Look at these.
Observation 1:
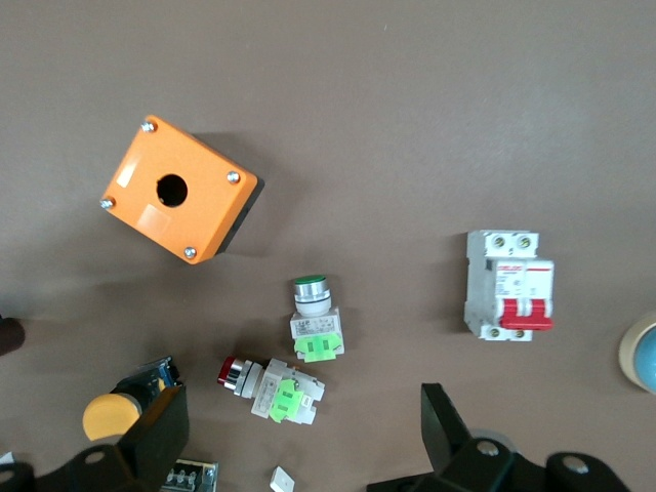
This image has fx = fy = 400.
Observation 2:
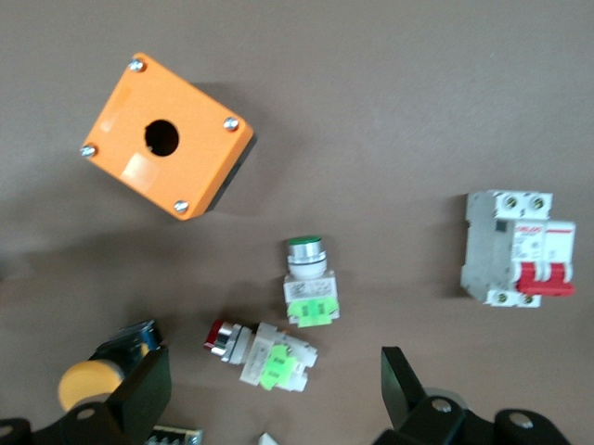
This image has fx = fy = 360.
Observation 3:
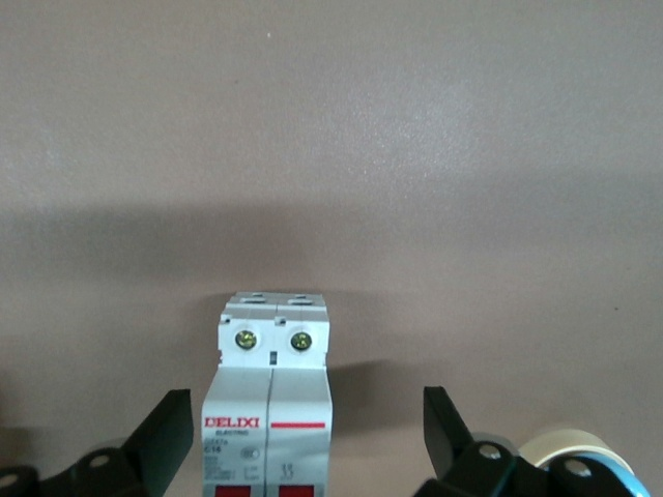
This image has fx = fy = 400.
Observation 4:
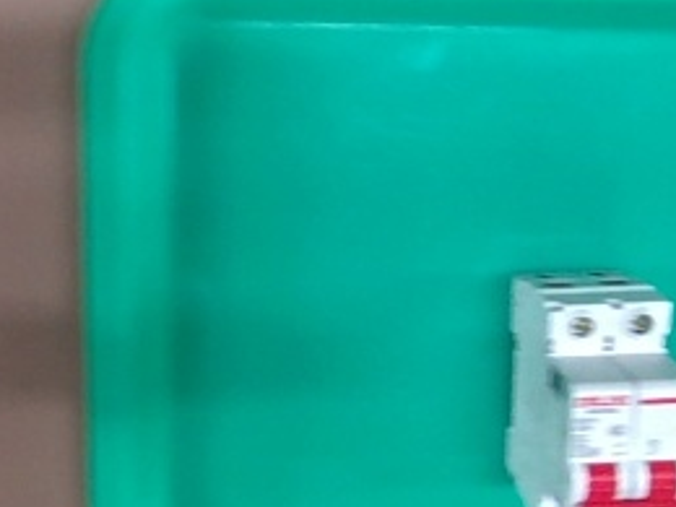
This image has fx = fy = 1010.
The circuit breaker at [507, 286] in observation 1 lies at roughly 10.0 inches from the camera.
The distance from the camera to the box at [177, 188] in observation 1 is 10.8 inches.
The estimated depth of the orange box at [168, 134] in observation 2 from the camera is 8.7 inches.
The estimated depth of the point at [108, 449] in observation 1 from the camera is 4.2 inches.
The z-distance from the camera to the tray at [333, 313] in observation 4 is 13.9 inches.
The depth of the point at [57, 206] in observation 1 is 13.0 inches.
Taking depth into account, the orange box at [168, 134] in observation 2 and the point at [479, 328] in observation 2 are 10.8 inches apart.
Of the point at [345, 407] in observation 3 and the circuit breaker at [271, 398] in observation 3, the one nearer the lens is the circuit breaker at [271, 398] in observation 3.
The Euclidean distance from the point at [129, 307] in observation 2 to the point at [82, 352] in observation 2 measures 2.3 inches.
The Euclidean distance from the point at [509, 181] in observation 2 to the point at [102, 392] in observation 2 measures 12.6 inches.
